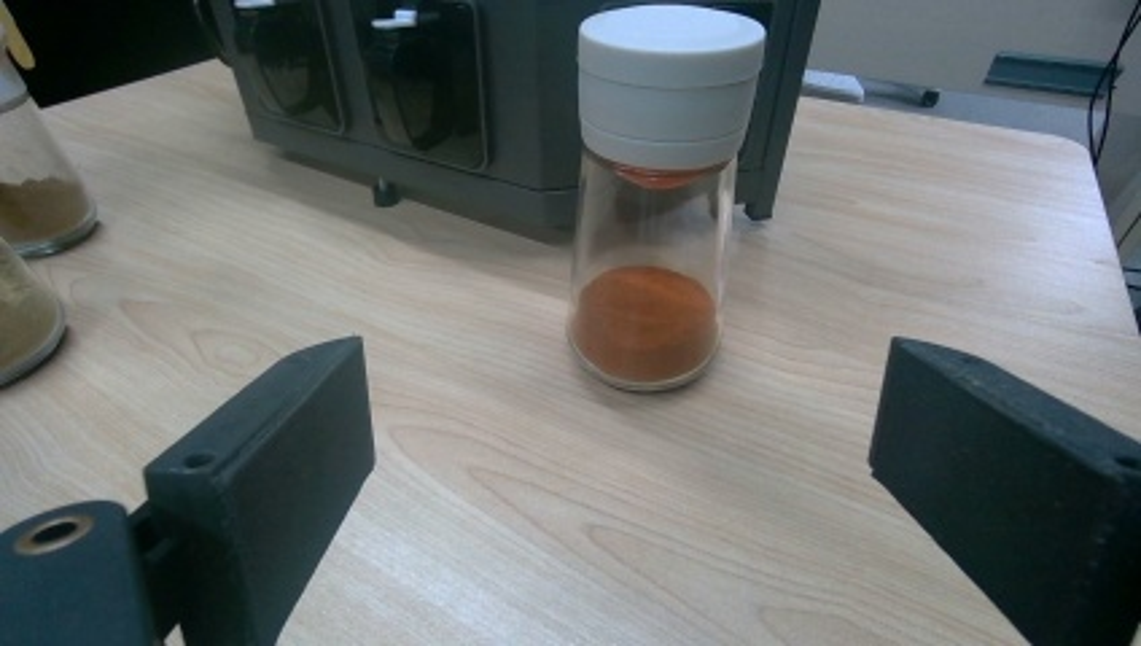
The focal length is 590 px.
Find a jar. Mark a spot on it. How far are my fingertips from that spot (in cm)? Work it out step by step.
Where the fingertips would meet: pixel (616, 357), depth ~ 11.2 cm
Jar: pixel (671, 57), depth ~ 13.7 cm
Forward = object depth - fingertip depth = 13.7 - 11.2 = 2.5 cm
Right of the fingertips ~ 1.5 cm
Down from the fingertips ~ -6.9 cm
Straight-line distance = sqrt(forward**2 + right**2 + down**2) = sqrt(2.5**2 + 1.5**2 + (-6.9)**2) = 7.5 cm
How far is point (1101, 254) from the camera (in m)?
0.279
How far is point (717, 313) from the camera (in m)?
0.202
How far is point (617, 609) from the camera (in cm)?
15.4
